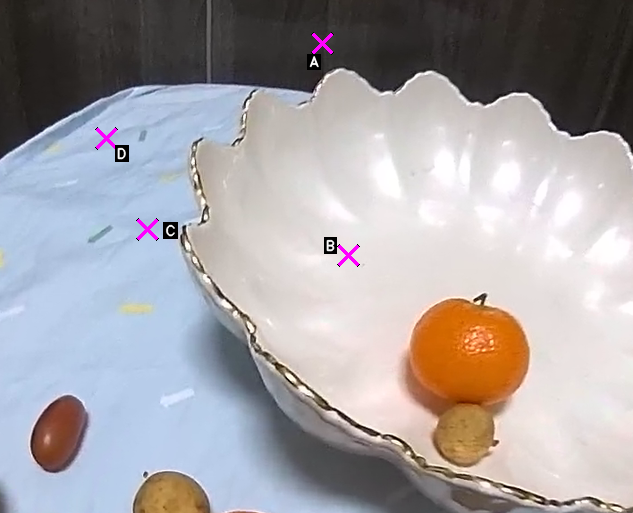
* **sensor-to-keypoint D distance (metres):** 0.370
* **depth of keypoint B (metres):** 0.285
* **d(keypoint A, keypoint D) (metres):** 0.238
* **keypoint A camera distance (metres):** 0.507
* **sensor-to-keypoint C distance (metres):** 0.294
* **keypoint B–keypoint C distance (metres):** 0.110
